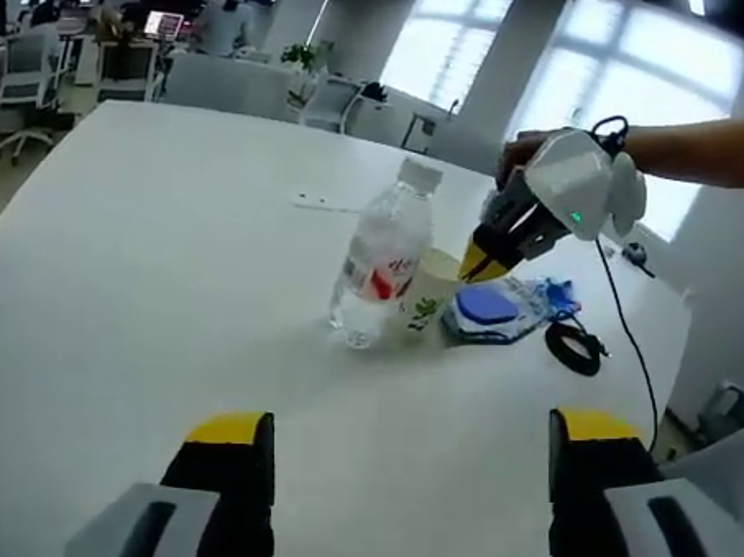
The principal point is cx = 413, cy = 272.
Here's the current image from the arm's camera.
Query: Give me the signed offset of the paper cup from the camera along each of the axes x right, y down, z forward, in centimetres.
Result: [2.3, 1.5, 32.3]
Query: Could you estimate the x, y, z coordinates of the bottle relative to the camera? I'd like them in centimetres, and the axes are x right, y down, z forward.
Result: [-1.5, -2.1, 26.4]
